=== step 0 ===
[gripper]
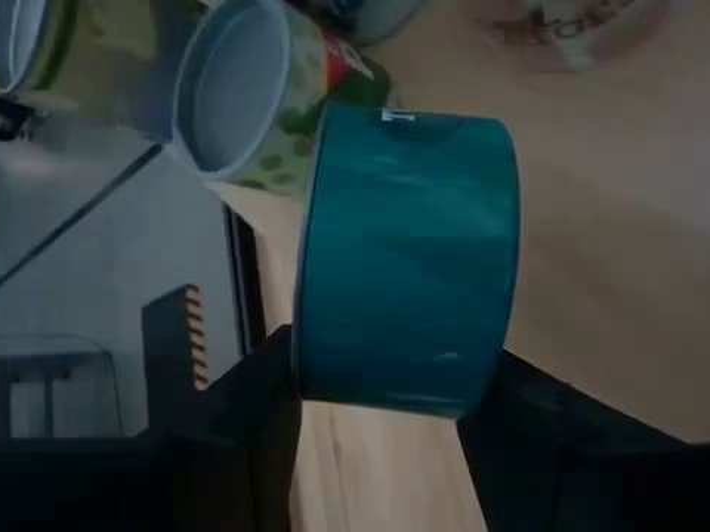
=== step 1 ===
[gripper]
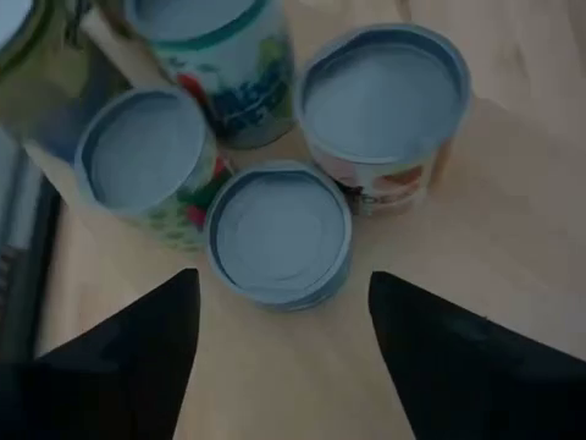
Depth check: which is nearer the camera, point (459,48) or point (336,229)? Point (336,229).
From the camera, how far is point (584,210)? 175mm.
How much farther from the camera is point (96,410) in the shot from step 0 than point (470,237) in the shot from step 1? 2202mm.
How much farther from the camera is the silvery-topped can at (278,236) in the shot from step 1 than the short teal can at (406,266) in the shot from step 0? 92mm.
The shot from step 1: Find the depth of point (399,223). 187mm.
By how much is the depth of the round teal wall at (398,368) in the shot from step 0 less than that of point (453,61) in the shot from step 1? 71mm.
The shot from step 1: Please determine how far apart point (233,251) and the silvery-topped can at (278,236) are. 21mm.
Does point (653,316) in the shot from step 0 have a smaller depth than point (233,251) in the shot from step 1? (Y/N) Y.
